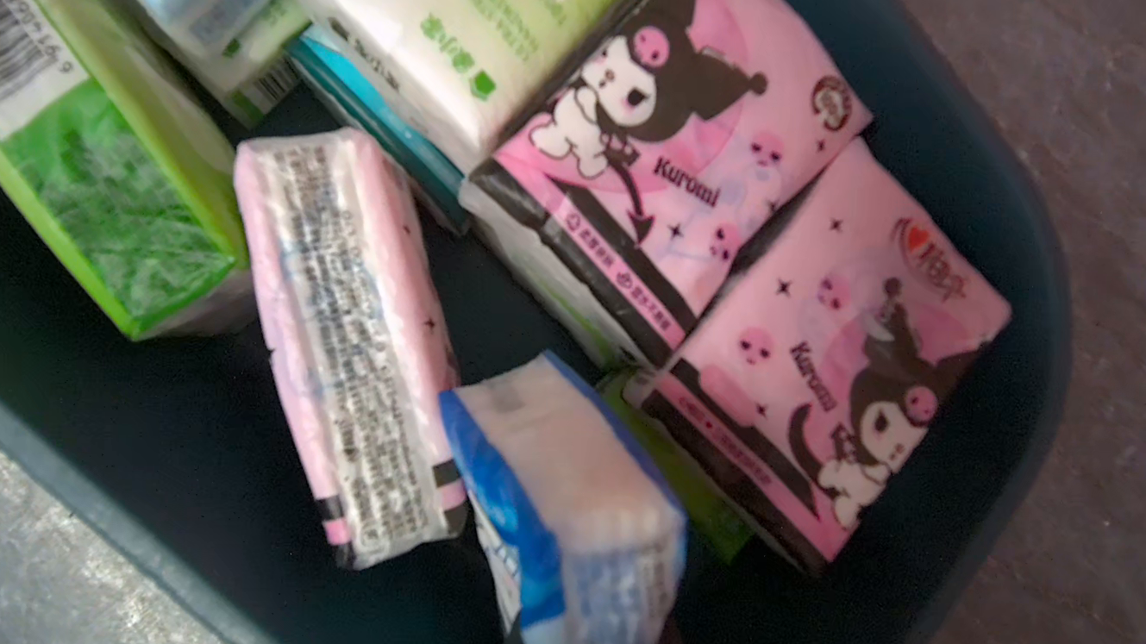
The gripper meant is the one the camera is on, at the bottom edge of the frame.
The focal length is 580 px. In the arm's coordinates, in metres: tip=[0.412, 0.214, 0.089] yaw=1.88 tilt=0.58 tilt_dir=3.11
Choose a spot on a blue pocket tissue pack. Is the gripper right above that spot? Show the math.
Blue pocket tissue pack: at (560, 520)
Going straight down, the gripper lands at: (594, 640)
Offset right in the image ≈ -0.009 m
Offset up in the image ≈ 0.024 m
Image right, in the arm's axes = (cos(yaw), sin(yaw)) = (cos(1.88), sin(1.88)) = (-0.304, 0.953)
Image up, in the arm's axes = (-sin(yaw), cos(yaw)) = (-0.953, -0.304)
Move = offset right * image right + offset up * image up = -0.009 * (-0.304, 0.953) + 0.024 * (-0.953, -0.304) = (-0.020, -0.016) m
New position = tip + move = (0.412, 0.214) + (-0.020, -0.016) = (0.392, 0.198) m
Length of the move = sqrt((-0.020)^2 + (-0.016)^2) = 0.026 m
Lined up (within 0.02 m)? 0.026 >= 0.02, so no
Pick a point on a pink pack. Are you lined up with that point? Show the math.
Pink pack: at (347, 340)
Going straight down, the gripper lands at: (594, 640)
Offset right in the image ≈ -0.043 m
Offset up in the image ≈ 0.046 m
Image right, in the arm's axes = (cos(yaw), sin(yaw)) = (cos(1.88), sin(1.88)) = (-0.304, 0.953)
Image up, in the arm's axes = (-sin(yaw), cos(yaw)) = (-0.953, -0.304)
Move = offset right * image right + offset up * image up = -0.043 * (-0.304, 0.953) + 0.046 * (-0.953, -0.304) = (-0.031, -0.055) m
New position = tip + move = (0.412, 0.214) + (-0.031, -0.055) = (0.381, 0.159) m
Length of the move = sqrt((-0.031)^2 + (-0.055)^2) = 0.063 m
Lined up (within 0.02 m)? 0.063 >= 0.02, so no
